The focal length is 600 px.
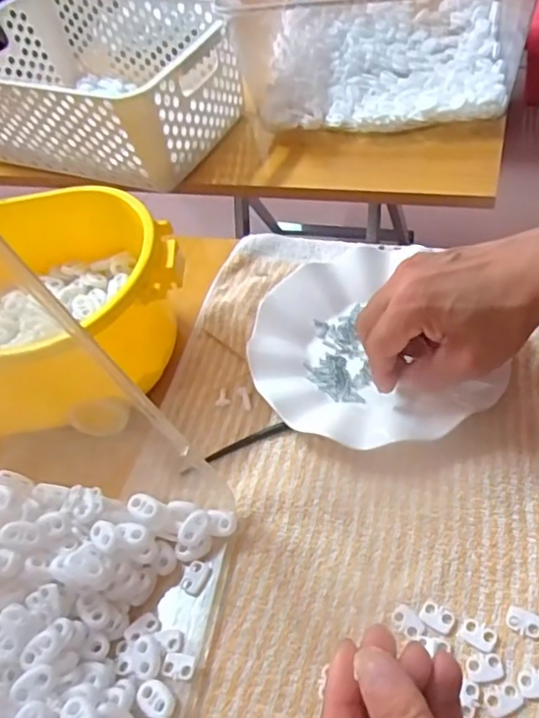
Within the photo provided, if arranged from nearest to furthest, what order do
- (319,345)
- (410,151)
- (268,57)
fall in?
(319,345) → (410,151) → (268,57)

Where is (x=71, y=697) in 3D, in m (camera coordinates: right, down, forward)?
(-0.096, 0.167, 0.298)

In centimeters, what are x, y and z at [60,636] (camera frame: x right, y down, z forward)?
(-10.7, 14.5, 31.8)

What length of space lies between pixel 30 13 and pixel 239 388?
0.599 meters

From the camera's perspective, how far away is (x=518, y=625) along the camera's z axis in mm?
302

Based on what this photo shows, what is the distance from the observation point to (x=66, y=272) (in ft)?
1.629

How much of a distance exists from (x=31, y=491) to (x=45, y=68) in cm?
63.6

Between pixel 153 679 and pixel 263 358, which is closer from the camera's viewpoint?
pixel 153 679

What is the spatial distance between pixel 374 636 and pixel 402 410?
0.169 meters

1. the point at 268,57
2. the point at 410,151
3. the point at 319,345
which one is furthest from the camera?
the point at 268,57

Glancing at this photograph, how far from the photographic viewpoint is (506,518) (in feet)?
1.116

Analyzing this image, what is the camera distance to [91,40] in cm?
77.7

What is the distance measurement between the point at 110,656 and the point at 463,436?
249mm

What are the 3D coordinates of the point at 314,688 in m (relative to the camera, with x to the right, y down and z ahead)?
(0.024, 0.173, 0.307)

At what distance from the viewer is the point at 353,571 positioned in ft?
1.122

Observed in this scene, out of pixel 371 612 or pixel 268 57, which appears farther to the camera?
pixel 268 57

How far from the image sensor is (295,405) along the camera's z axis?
16.01 inches

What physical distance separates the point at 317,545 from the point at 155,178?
1.390 feet

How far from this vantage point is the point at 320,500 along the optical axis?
373mm

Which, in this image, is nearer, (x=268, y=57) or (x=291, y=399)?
(x=291, y=399)

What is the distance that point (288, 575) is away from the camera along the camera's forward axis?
13.76 inches

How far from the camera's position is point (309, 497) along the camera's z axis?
1.232 feet

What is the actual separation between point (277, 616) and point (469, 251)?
9.36 inches
